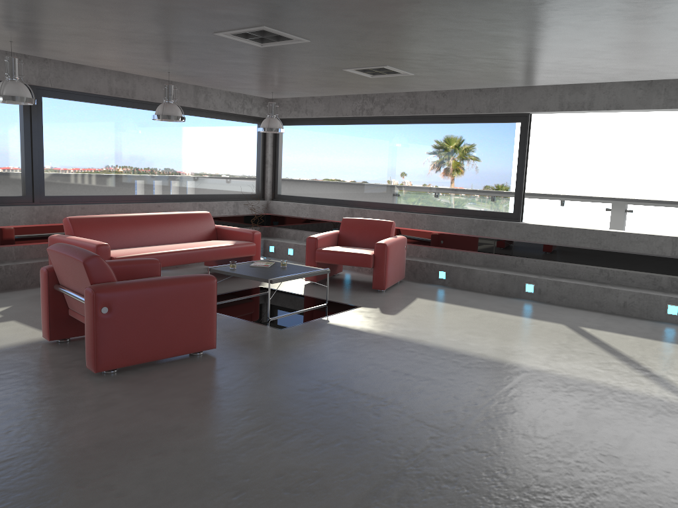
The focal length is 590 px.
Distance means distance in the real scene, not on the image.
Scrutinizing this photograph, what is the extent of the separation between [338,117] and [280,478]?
7.71m

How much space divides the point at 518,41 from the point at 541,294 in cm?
393

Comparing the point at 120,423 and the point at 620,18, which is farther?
the point at 620,18

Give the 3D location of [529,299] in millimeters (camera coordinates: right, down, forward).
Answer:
(2506, 597, 7730)

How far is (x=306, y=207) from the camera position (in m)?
10.3

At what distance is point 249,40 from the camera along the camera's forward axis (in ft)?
16.4

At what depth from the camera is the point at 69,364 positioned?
14.9 ft

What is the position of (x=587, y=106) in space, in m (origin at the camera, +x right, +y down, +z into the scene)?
(3.16, -1.88, 7.46)

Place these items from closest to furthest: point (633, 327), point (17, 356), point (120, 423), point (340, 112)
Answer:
point (120, 423) → point (17, 356) → point (633, 327) → point (340, 112)

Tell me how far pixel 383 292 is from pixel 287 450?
457 centimetres

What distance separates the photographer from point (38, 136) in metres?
7.45

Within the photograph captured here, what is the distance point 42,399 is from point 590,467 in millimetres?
3409

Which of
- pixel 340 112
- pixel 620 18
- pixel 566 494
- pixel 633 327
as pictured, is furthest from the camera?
pixel 340 112

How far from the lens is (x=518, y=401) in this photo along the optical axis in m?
4.19

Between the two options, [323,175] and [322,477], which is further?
[323,175]

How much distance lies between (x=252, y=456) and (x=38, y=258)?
554 cm

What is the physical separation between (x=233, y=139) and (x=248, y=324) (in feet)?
16.9

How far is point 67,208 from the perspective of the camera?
7765 mm

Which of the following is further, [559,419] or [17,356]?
[17,356]

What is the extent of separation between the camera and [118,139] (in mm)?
8419

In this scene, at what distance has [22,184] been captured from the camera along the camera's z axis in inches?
292

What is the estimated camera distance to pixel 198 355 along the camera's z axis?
489 cm

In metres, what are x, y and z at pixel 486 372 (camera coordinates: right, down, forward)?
(1.20, 0.97, 4.77)
